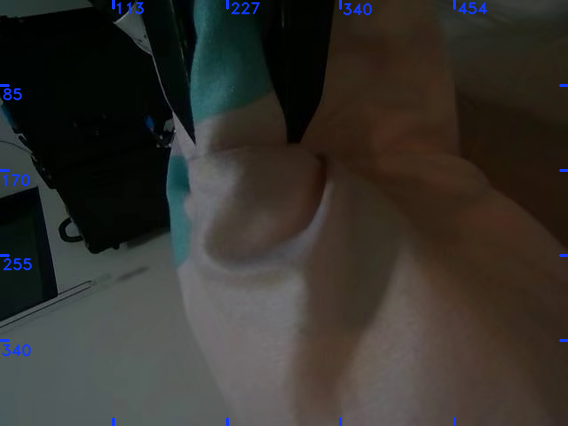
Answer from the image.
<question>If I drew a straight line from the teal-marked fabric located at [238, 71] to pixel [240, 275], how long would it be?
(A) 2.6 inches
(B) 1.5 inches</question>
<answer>(B)</answer>
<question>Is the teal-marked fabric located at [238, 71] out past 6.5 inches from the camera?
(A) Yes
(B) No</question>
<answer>(B)</answer>
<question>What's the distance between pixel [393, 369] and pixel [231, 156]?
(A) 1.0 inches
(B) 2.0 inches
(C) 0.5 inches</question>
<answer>(B)</answer>
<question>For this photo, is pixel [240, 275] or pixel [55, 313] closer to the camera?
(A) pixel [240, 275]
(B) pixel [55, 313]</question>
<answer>(A)</answer>
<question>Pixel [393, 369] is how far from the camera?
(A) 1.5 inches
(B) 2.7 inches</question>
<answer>(B)</answer>
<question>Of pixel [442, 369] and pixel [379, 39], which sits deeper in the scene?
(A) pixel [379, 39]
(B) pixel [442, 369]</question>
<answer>(A)</answer>
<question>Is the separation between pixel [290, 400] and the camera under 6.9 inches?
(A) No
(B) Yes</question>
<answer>(B)</answer>
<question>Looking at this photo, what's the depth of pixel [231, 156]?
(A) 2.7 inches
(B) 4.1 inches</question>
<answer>(A)</answer>
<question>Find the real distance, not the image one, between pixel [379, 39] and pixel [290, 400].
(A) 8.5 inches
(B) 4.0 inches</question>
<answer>(B)</answer>
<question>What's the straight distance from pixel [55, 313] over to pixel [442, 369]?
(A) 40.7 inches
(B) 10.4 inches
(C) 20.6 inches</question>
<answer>(A)</answer>
